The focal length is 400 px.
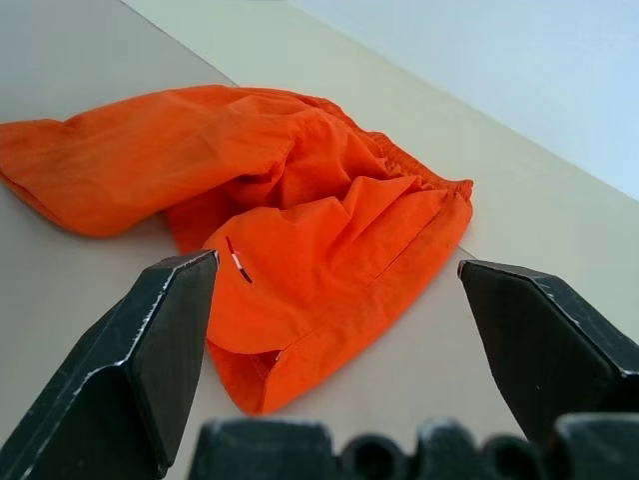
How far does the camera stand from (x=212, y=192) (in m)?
0.300

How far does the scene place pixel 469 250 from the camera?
0.375 meters

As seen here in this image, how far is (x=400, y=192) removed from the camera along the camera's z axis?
340 mm

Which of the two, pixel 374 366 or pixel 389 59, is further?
pixel 389 59

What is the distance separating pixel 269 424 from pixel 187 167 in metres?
0.239

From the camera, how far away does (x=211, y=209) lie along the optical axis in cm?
30.0

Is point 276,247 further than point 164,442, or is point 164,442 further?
point 276,247

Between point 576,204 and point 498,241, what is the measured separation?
0.179m

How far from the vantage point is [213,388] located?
233 mm

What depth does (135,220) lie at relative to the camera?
27.1 centimetres

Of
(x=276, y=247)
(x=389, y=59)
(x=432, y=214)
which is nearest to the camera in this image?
(x=276, y=247)

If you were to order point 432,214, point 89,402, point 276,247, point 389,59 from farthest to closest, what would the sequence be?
point 389,59 → point 432,214 → point 276,247 → point 89,402

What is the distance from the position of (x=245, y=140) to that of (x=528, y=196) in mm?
367

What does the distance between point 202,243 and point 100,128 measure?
0.413ft

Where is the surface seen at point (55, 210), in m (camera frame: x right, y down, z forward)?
(-0.178, -0.019, 0.267)

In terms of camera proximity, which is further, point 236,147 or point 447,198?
point 447,198

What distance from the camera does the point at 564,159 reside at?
578 mm

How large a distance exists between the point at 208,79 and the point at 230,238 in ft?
0.996

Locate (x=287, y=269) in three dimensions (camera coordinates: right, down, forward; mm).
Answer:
(-19, 20, 255)

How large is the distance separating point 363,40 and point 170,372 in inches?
28.94

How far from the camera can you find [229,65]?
1.659 feet

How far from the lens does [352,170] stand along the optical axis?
0.342m

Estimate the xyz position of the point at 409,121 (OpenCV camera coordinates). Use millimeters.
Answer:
(127, -158, 534)
